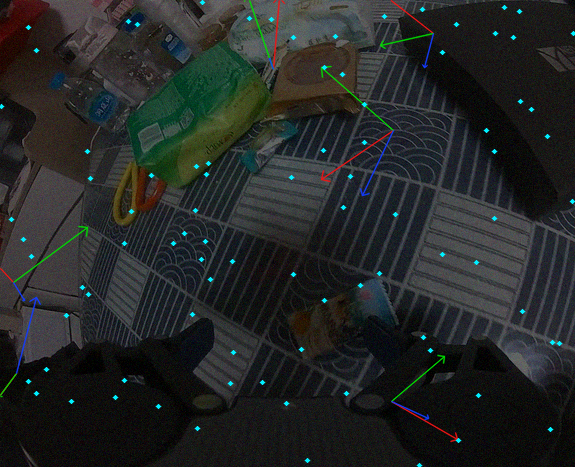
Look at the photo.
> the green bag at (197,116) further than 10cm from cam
Yes.
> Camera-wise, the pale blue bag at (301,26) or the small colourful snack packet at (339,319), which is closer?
The small colourful snack packet.
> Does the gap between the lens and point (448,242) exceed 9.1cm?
Yes.
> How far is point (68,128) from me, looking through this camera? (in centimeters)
About 49.8cm.
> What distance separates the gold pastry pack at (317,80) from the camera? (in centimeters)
About 20.0cm.
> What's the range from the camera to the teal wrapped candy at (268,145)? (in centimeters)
About 22.5cm.
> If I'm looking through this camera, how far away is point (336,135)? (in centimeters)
About 21.6cm.
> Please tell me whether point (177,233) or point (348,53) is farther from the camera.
Point (177,233).
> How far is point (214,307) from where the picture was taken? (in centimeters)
About 21.7cm.
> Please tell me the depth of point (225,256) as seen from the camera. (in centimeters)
About 22.6cm.
